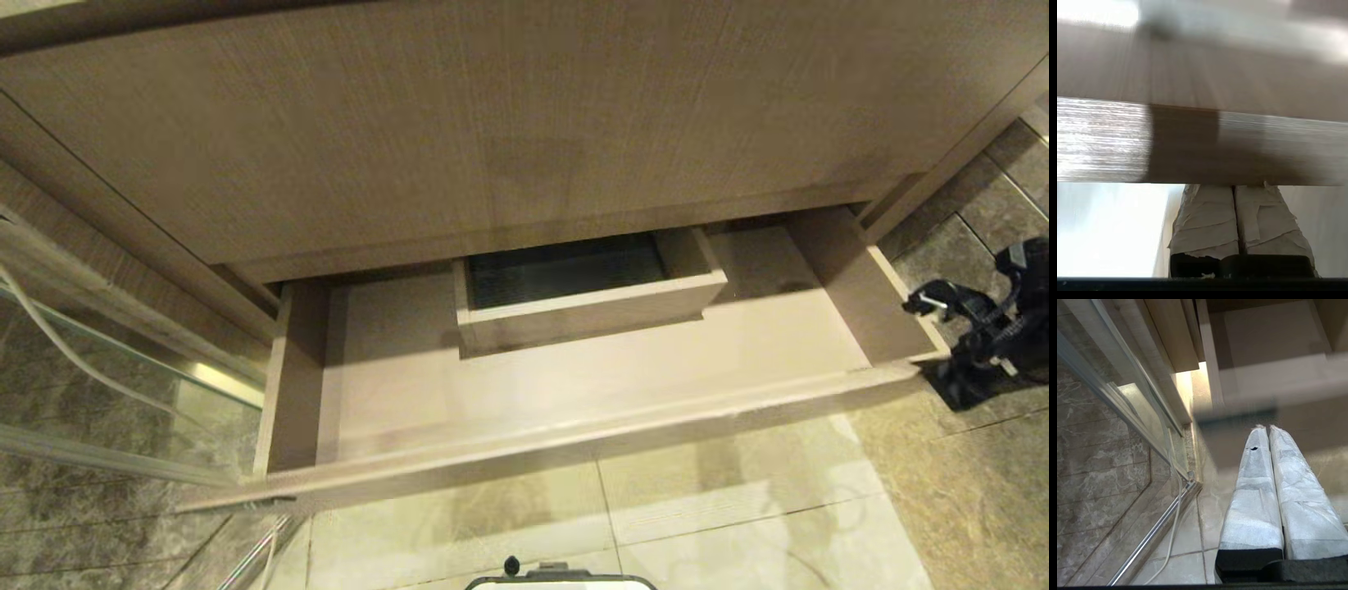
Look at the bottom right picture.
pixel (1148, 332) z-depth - 17.8 inches
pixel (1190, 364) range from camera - 23.8 inches
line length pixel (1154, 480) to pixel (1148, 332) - 15.6 inches
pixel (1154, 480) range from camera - 28.8 inches
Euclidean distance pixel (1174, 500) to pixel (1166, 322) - 16.2 inches
